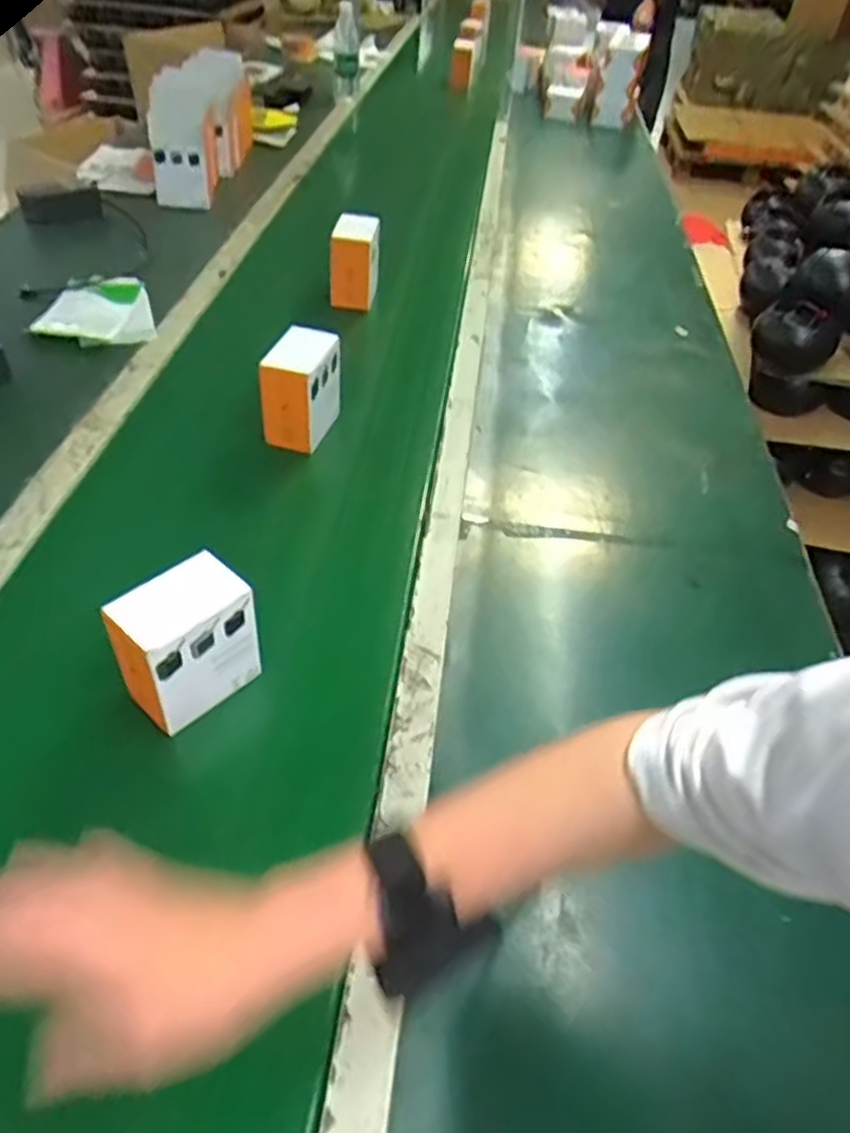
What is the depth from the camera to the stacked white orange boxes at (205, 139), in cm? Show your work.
Opposite edges: (199, 50), (203, 210)
Real span across the view ≈ 31.5 cm
Apparent span = √((203 − 199)² + (210 − 50)²) = 160 px
Focal length ≈ 730 px
Distance = focal length × real span / apparent span = 730 × 31.5 / 160 = 143.7 cm
